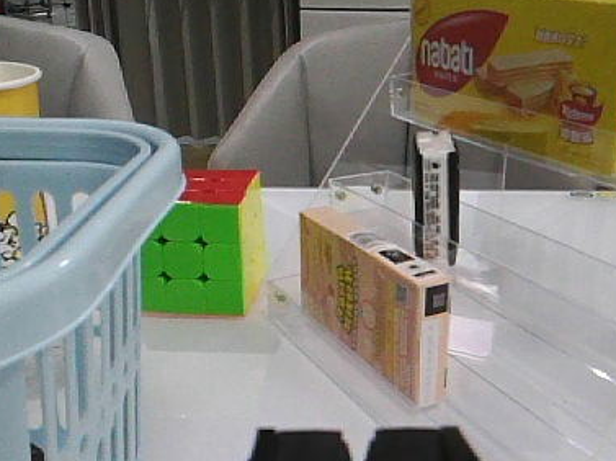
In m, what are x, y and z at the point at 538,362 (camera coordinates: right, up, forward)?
(0.156, -0.089, 0.535)

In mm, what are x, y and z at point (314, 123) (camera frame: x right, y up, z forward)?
(9, 142, 1080)

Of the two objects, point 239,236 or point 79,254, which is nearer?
point 79,254

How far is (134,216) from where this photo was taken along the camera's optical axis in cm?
28.4

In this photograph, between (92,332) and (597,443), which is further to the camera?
(597,443)

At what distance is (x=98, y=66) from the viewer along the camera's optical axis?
41.80 inches

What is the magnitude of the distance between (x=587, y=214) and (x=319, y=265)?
323 mm

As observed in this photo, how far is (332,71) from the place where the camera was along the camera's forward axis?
42.61 inches

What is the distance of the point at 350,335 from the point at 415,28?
0.218 meters

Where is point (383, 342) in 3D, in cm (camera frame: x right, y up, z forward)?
(4.7, -6.9, 49.4)

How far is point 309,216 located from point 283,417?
0.148 m

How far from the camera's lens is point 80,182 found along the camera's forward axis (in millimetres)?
387

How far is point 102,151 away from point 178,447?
0.590ft

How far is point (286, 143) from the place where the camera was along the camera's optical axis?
106.6 cm

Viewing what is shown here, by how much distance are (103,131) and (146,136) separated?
25 millimetres

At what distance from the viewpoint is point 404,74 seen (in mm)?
591

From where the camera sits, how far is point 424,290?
1.470 ft

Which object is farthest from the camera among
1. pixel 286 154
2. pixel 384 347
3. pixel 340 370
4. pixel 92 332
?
pixel 286 154

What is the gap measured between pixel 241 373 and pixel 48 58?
704 mm

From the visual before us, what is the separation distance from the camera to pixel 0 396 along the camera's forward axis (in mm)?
219

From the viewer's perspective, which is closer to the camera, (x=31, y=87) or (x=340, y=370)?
(x=340, y=370)

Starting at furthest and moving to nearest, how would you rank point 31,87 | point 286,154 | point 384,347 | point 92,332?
point 286,154 > point 31,87 > point 384,347 > point 92,332

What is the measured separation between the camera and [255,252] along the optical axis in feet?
2.082
